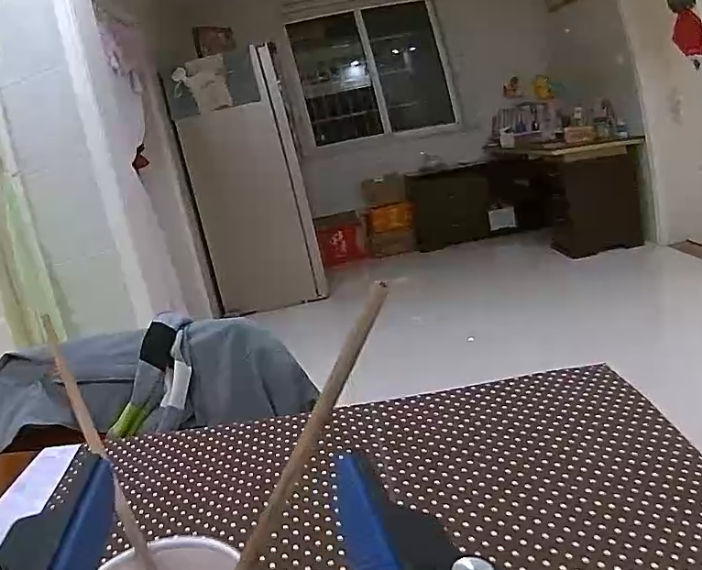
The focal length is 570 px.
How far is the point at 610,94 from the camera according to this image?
3362 millimetres

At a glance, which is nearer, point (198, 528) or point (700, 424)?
point (198, 528)

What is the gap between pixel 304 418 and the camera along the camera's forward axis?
1.828ft

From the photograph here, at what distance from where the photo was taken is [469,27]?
4167 millimetres

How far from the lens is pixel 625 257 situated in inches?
124.20

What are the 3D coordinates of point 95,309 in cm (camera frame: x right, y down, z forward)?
(-101.1, 8.9, 210.4)

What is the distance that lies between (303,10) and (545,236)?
2.490 meters

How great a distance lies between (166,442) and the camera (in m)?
0.548

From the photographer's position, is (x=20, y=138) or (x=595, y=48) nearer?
(x=20, y=138)

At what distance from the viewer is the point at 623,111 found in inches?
128.66

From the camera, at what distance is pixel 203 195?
3388 mm

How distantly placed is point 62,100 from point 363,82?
110.96 inches

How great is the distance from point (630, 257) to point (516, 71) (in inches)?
75.00

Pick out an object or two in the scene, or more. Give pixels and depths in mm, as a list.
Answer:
- dotted tablecloth [591, 489]: 373 mm

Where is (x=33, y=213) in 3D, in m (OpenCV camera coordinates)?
(-1.240, -0.308, 1.990)

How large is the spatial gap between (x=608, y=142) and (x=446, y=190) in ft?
4.383

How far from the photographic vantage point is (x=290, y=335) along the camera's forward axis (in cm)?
298.5

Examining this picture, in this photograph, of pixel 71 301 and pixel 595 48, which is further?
pixel 595 48
